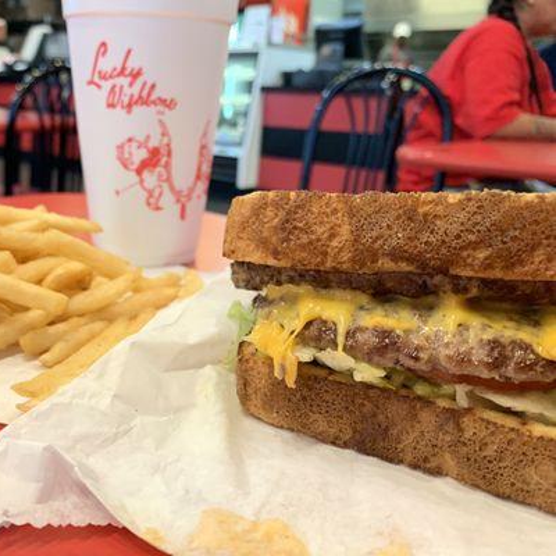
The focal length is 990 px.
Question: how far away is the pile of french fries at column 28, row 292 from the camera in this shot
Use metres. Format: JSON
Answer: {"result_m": 0.389}

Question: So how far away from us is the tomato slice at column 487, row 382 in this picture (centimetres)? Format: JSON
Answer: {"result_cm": 34.1}

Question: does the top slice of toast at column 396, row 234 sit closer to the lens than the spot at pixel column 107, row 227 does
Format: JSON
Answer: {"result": true}

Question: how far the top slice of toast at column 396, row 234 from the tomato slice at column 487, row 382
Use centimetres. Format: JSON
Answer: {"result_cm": 6.0}

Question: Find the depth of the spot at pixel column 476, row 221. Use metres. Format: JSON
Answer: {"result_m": 0.330}

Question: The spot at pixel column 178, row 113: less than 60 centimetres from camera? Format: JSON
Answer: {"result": true}

